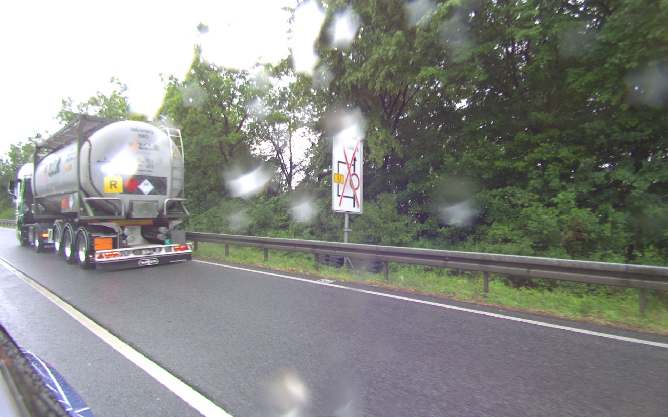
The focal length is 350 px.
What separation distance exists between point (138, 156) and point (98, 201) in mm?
1395

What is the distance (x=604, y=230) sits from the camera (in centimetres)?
658

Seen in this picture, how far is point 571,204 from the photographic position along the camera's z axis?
8.17 m

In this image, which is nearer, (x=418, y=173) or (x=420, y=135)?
(x=418, y=173)

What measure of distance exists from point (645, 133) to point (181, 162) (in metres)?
10.1

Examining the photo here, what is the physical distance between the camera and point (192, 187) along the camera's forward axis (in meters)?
8.87

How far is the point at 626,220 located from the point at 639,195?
985mm

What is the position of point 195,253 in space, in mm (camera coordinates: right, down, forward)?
(-3435, 1150, 8949)

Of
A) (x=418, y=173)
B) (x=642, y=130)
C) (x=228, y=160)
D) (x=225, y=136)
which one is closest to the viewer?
(x=642, y=130)

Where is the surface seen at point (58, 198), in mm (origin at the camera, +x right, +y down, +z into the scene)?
(-8519, -282, 10962)

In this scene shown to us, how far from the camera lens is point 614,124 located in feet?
24.3

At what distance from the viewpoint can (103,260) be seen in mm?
7935

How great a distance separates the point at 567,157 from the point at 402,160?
15.3ft

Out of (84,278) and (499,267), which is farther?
(84,278)

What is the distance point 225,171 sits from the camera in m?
19.2

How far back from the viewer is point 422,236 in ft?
35.3

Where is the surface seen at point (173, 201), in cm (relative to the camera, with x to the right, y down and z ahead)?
(-390, -15, 869)

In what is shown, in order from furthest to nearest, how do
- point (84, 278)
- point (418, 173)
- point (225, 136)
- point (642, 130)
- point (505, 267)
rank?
point (225, 136) > point (418, 173) > point (84, 278) > point (642, 130) > point (505, 267)

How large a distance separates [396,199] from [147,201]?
6557 mm

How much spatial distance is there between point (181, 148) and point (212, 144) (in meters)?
6.79

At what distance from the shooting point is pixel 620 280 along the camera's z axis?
4.66 m

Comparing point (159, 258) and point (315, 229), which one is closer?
point (159, 258)

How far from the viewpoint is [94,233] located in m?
8.88
